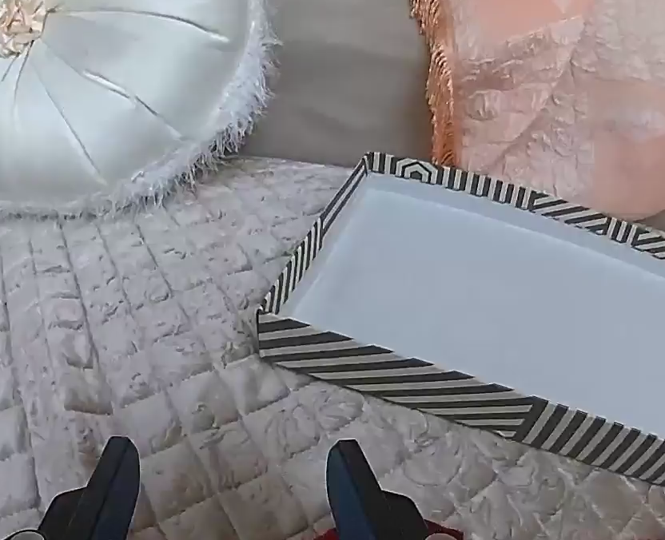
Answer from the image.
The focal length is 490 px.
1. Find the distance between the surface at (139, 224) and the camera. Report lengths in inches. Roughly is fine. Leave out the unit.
15
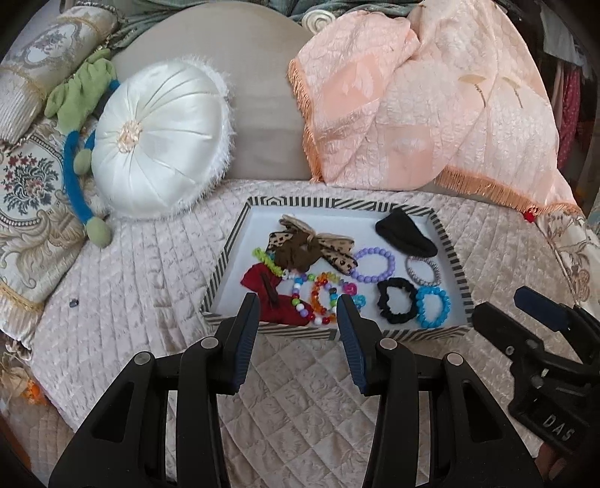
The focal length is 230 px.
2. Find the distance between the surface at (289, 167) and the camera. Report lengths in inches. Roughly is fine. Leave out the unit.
21
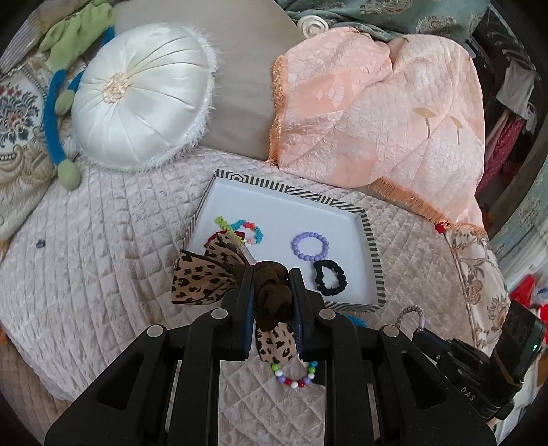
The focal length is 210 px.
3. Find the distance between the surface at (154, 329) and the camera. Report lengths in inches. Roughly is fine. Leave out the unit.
3
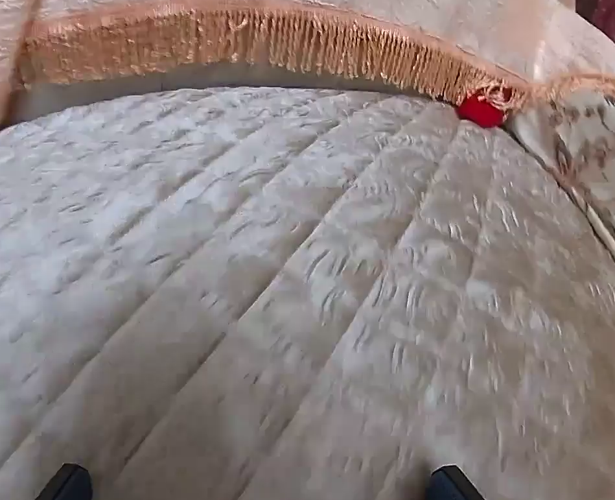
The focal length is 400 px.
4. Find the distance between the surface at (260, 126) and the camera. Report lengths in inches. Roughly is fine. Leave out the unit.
10
